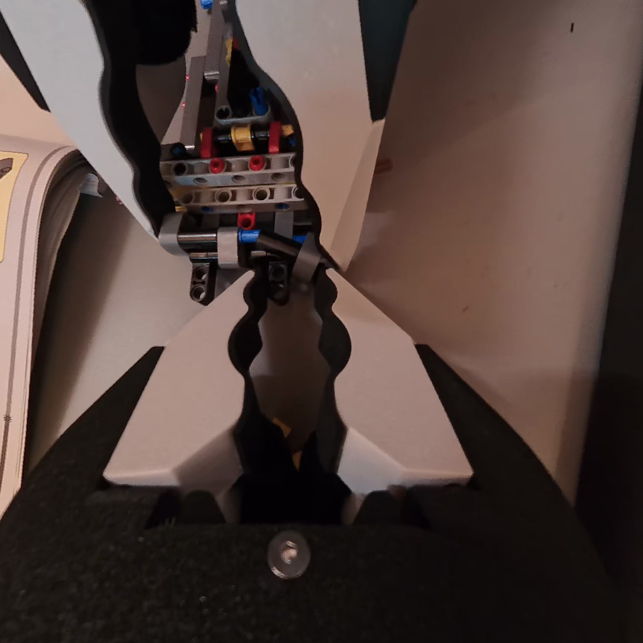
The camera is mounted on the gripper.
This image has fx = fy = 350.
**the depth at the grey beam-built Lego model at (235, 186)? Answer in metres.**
0.137 m.

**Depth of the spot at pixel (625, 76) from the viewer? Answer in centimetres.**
17.3 cm.

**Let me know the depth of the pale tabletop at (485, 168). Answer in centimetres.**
16.4 cm.

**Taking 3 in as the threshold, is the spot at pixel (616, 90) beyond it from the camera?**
Yes.

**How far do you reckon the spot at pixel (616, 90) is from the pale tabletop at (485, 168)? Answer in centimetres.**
7.4 cm.

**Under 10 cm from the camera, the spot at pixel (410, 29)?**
No.

